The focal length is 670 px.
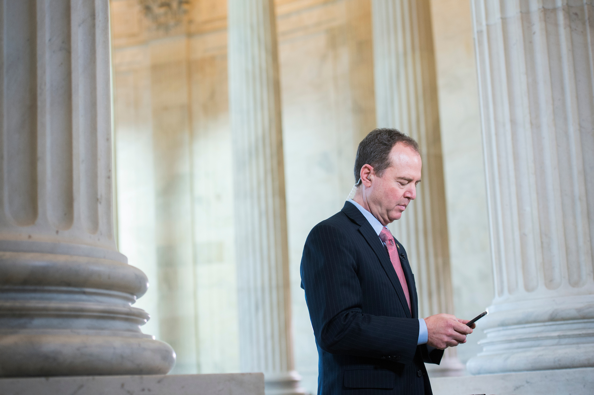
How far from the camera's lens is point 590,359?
263 inches

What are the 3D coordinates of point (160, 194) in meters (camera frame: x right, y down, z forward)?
(-4.82, -0.12, 23.53)

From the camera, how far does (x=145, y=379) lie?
3.45m

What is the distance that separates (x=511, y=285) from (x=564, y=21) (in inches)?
122

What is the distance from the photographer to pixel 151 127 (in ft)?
78.7

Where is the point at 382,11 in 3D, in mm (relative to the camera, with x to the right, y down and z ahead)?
(2002, -4338, 15531)

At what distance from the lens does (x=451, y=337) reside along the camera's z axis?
4.13m

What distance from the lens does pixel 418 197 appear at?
14.3 metres

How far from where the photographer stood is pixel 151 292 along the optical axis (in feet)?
75.3

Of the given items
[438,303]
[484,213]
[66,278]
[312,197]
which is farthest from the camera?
[312,197]

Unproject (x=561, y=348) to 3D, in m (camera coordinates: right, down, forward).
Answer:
(2.75, 1.57, 6.91)

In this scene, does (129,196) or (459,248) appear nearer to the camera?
(459,248)

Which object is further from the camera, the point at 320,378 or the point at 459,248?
the point at 459,248

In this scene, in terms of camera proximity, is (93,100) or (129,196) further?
(129,196)

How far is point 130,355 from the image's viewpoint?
3.77 meters

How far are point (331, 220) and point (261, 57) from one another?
13666mm

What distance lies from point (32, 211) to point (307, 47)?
19.1 meters

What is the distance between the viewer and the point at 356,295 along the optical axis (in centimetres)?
413

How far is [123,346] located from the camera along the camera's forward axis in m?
3.76

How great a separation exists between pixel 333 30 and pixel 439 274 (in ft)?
35.0

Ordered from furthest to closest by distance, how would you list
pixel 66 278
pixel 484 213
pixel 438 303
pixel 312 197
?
pixel 312 197, pixel 484 213, pixel 438 303, pixel 66 278

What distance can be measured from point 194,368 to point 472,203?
34.7 ft

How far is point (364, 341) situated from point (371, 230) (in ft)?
2.89
